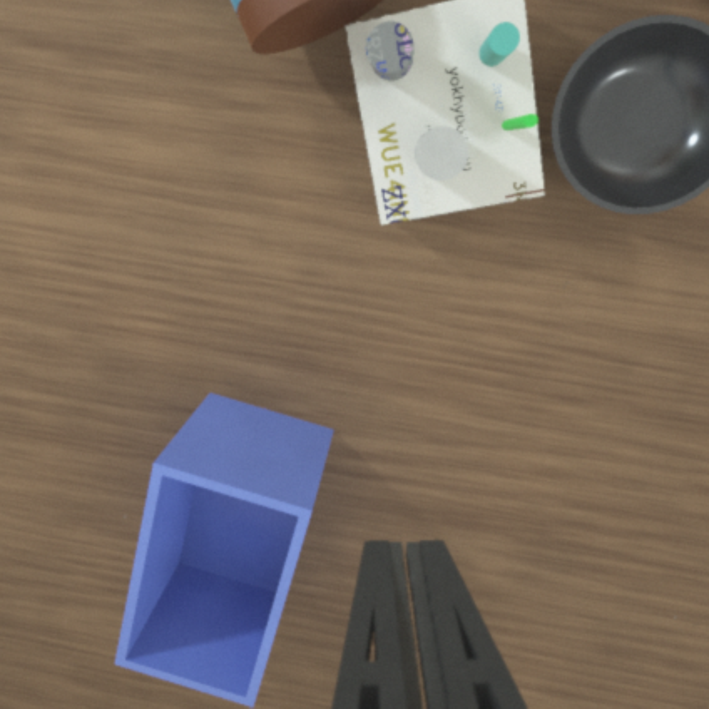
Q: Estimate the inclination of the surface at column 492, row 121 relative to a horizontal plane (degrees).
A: 1°
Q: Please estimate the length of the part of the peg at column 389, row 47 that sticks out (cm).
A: 2.9 cm
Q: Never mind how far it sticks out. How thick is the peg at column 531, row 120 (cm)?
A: 0.5 cm
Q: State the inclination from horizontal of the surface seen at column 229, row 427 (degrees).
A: 90°
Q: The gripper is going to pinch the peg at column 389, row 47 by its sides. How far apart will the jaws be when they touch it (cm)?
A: 1.8 cm
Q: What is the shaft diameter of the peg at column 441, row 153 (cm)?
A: 2.1 cm
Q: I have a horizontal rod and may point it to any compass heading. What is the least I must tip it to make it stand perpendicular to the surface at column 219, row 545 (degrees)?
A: 90°
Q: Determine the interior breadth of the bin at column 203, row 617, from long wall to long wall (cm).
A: 6.7 cm
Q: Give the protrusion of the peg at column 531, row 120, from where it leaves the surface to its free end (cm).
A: 5.1 cm
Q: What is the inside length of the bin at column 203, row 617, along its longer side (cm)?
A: 11.9 cm
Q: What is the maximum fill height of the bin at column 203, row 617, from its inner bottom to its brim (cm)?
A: 7.3 cm
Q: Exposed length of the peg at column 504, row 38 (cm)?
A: 3.3 cm
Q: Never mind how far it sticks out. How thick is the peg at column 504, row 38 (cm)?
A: 1.1 cm
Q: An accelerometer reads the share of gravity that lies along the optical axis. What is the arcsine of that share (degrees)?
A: 68°
